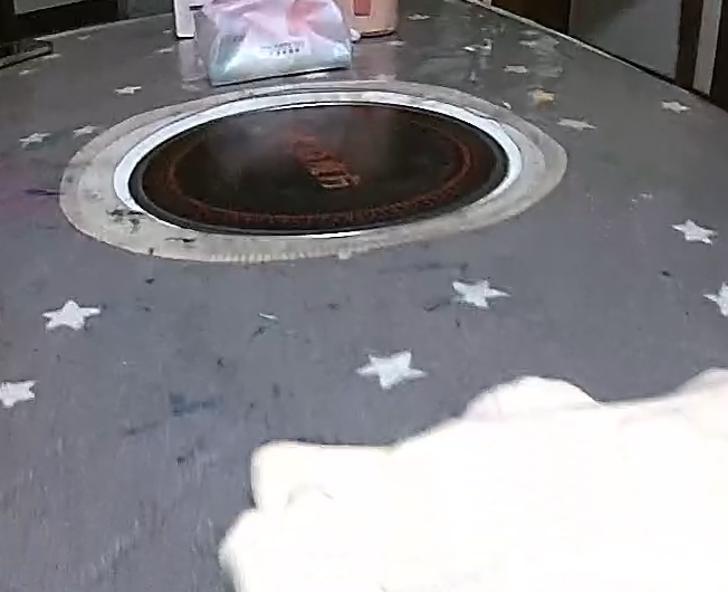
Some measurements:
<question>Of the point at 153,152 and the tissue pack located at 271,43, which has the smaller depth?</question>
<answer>The point at 153,152.</answer>
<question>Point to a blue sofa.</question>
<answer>Not visible.</answer>
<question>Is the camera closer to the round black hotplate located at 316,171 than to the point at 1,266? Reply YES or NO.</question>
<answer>NO.</answer>
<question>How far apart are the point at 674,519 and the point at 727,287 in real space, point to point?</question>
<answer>About 7.4 inches.</answer>
